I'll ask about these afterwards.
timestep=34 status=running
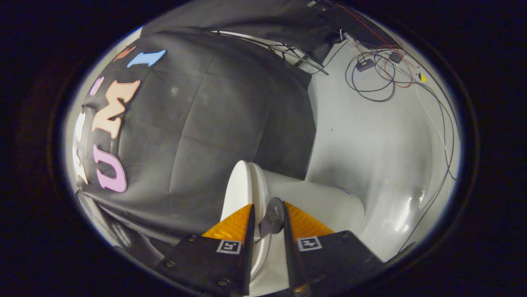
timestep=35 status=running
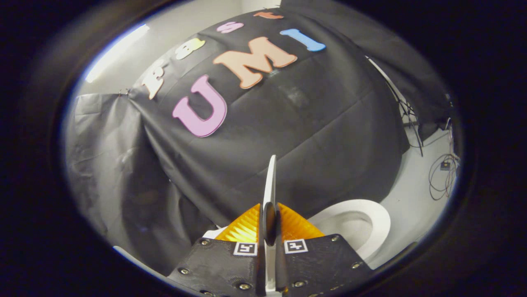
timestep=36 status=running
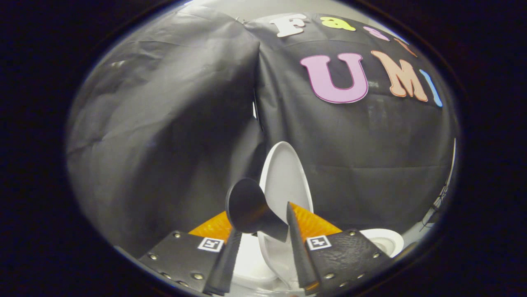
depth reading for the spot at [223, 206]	36.2 cm
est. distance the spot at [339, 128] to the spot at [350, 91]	21.8 cm
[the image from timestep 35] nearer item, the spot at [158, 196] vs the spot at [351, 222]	the spot at [351, 222]
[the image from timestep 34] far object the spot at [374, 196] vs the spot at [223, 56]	the spot at [223, 56]
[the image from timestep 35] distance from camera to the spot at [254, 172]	66.7 cm
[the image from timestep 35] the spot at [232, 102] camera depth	61.0 cm
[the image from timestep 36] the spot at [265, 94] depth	54.1 cm
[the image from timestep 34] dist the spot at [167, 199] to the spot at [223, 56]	94.8 cm
